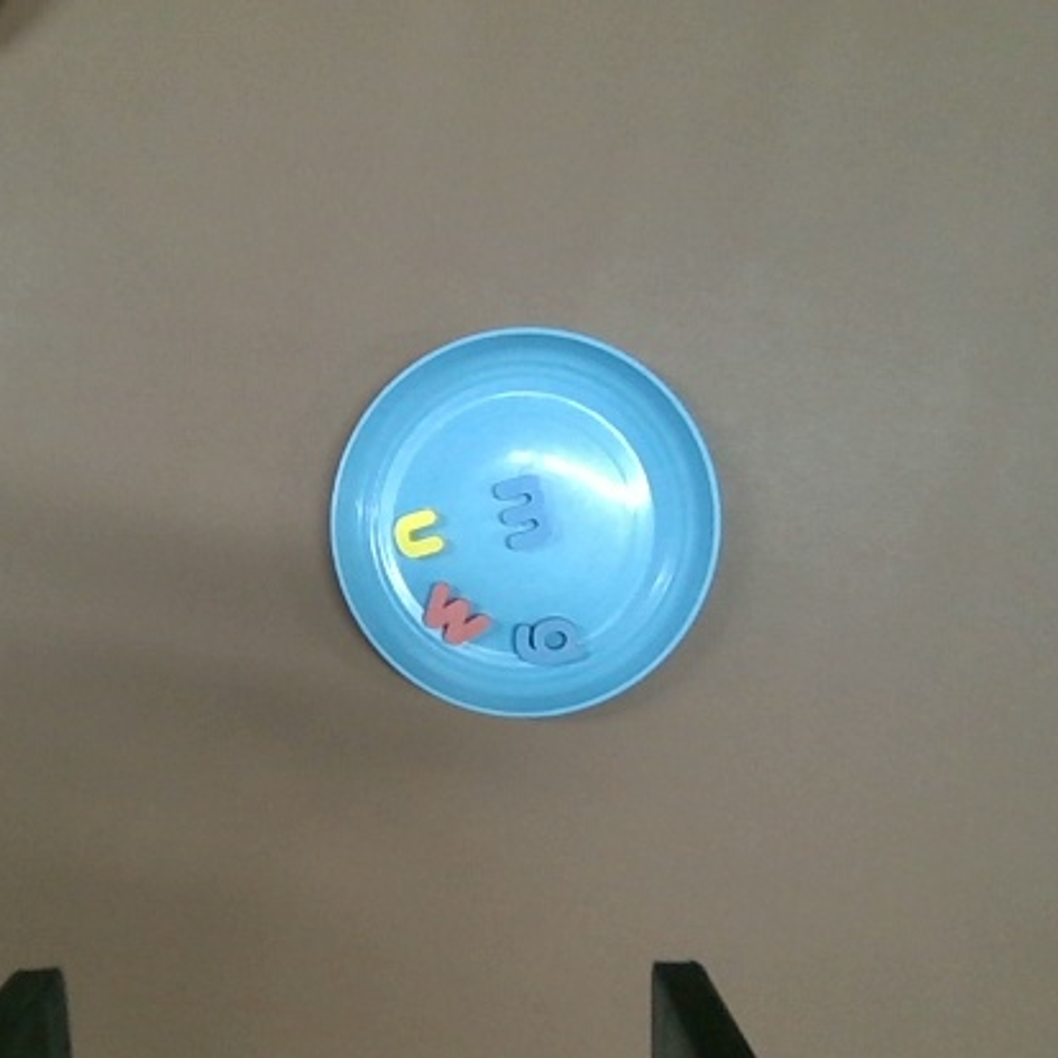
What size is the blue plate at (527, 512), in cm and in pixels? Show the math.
Real span ≈ 19.7 cm
Opposite edges: (388, 659), (663, 384)
Apparent span = √((663 - 388)² + (659 - 384)²) = 389 px
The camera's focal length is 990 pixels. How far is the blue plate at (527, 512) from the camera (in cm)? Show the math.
Depth = focal length · real span / apparent span = 990 · 19.7 / 389 = 50.1 cm
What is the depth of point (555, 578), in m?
0.521
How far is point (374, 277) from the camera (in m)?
0.515
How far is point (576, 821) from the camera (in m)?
0.541
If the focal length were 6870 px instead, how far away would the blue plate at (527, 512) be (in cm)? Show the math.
Depth = focal length · real span / apparent span = 6870 · 19.7 / 389 = 347.9 cm
